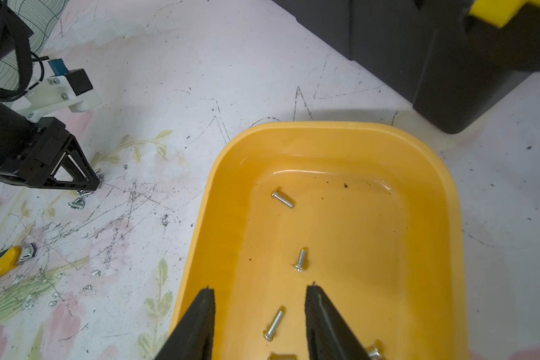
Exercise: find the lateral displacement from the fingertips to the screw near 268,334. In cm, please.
0.9 cm right

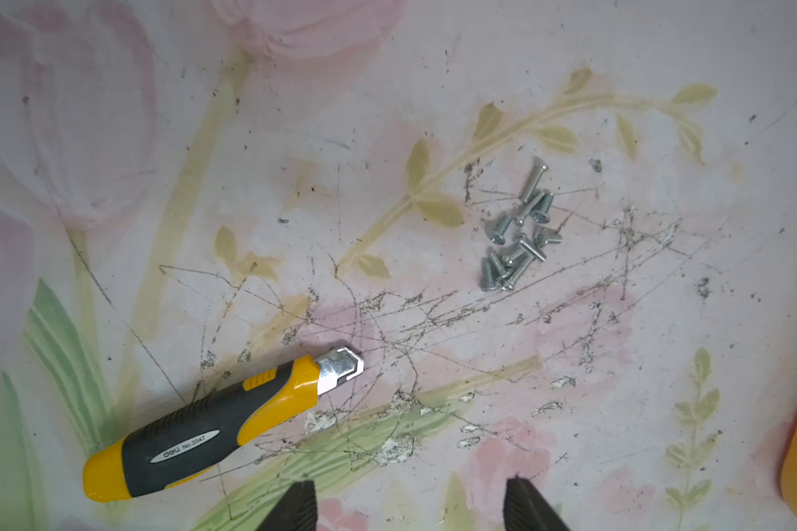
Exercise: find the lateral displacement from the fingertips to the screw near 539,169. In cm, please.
7.4 cm right

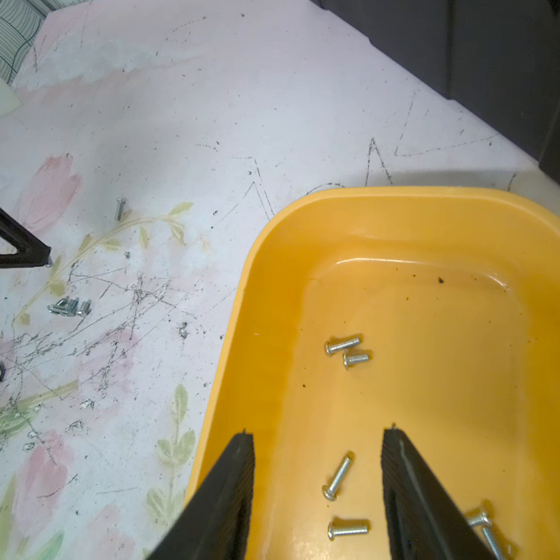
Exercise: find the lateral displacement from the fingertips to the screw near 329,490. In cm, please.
0.9 cm right

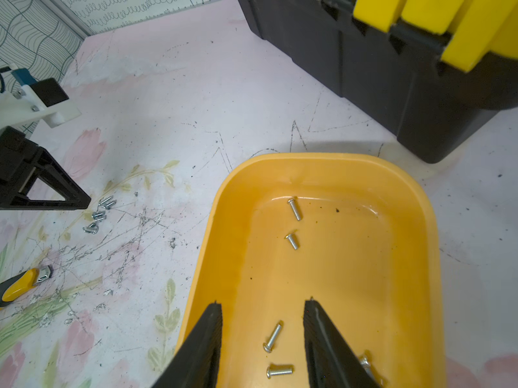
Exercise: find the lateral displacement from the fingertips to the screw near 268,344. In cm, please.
0.7 cm right

